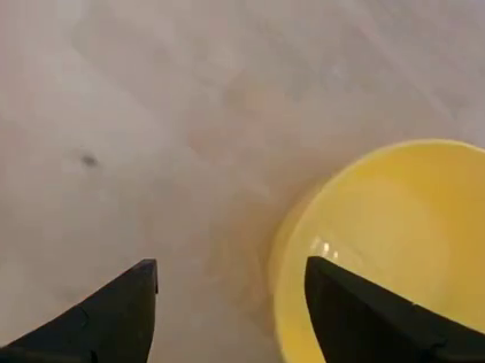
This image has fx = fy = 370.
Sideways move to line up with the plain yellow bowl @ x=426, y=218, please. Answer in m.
right 0.108 m

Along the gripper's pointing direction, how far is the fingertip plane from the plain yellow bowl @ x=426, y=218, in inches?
3.0 in

